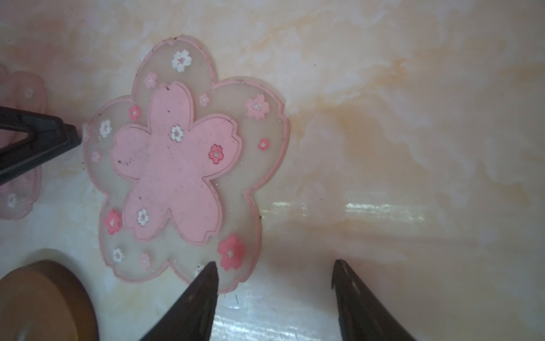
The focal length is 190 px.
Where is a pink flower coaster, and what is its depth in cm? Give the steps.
Location: (178, 168)
Opposite edges: (150, 279), (208, 55)
Apparent size = sqrt((208 - 150)^2 + (279 - 55)^2) = 231 px
Physical size: about 14.2 cm
Distance from the camera = focal length * physical size / apparent size = 190 * 14.2 / 231 = 11.7 cm
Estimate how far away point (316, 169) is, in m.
0.104
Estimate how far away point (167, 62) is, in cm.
13.4
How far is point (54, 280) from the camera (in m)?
0.133
